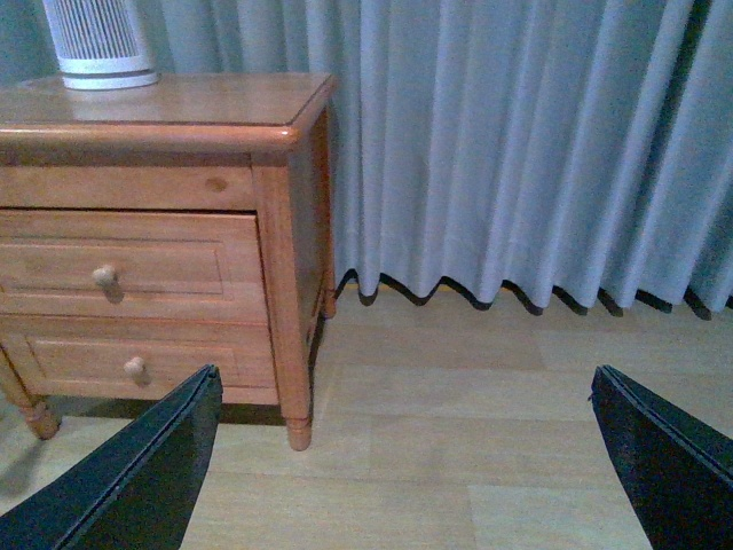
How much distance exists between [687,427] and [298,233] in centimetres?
51.7

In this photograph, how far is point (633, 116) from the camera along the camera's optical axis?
813mm

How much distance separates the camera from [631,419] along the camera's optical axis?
8.7 centimetres

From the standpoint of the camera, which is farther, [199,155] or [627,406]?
[199,155]

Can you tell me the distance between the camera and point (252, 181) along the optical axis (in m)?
0.48

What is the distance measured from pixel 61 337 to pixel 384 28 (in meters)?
0.70

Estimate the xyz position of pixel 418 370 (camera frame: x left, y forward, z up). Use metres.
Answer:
(-0.101, 0.889, -0.176)

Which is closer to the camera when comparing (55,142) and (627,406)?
(627,406)

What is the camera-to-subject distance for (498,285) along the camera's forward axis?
1041 mm

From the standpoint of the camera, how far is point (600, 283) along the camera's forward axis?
3.545 feet

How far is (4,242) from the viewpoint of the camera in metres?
0.53

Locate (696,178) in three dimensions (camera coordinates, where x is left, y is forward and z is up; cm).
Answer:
(-65.0, 88.9, 20.1)

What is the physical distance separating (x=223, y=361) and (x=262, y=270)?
0.16 metres

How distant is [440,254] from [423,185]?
0.585ft

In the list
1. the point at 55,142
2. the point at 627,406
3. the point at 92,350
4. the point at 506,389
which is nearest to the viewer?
the point at 627,406

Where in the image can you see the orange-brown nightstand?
[173,115]

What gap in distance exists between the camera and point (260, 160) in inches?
18.56

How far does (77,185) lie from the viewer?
0.49 metres
